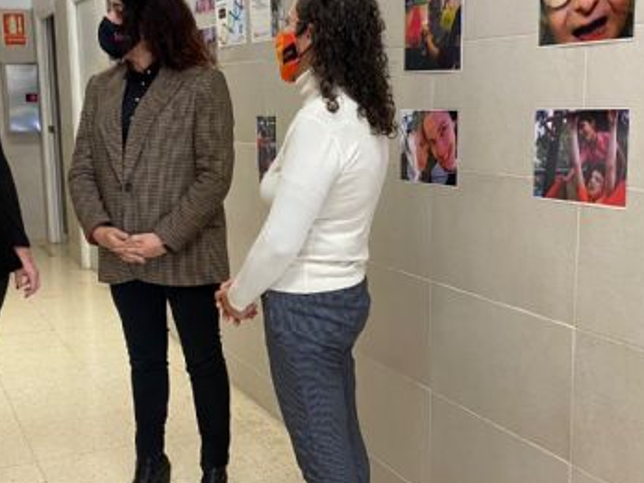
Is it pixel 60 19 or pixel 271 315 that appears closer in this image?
pixel 271 315

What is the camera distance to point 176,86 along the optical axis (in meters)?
2.36

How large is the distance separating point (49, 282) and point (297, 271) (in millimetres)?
4690

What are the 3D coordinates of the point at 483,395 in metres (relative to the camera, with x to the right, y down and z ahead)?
(0.40, 0.38, 2.16)

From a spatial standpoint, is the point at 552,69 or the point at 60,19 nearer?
the point at 552,69

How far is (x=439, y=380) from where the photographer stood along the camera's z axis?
234 cm

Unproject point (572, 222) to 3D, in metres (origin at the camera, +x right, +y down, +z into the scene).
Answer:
(0.53, -0.04, 1.83)

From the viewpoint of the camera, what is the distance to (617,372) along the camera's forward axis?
1751 millimetres

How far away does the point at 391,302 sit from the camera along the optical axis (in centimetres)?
253

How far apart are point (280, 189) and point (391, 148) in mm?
761

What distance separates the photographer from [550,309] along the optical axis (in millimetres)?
1915

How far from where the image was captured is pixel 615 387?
176 centimetres

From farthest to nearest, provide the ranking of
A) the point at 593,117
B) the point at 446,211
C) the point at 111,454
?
the point at 111,454 > the point at 446,211 > the point at 593,117

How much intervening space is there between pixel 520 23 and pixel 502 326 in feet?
2.29

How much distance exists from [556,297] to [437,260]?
458 millimetres

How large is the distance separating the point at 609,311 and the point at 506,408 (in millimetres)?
440

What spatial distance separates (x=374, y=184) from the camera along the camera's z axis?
185cm

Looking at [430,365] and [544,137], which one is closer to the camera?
[544,137]

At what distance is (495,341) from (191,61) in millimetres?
1096

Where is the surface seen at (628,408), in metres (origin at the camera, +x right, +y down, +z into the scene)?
(0.61, 0.33, 1.73)

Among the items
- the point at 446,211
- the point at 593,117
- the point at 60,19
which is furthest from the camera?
the point at 60,19

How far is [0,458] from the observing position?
3104mm

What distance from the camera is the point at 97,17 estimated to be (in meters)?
5.69
